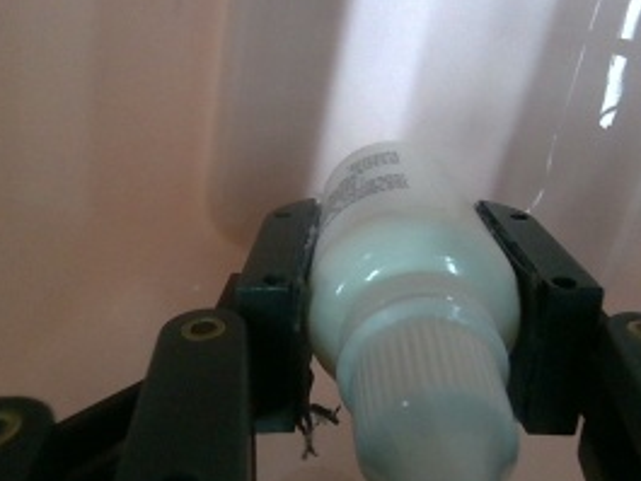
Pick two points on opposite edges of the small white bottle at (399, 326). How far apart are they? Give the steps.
Actual span ≈ 3.1 cm
Endpoints: (310, 325), (516, 329)
Span in the image = sqrt((516 - 310)^2 + (329 - 325)^2) = 206 px
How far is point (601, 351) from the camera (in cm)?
7.3
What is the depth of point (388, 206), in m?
0.082
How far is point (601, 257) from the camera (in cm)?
17.4
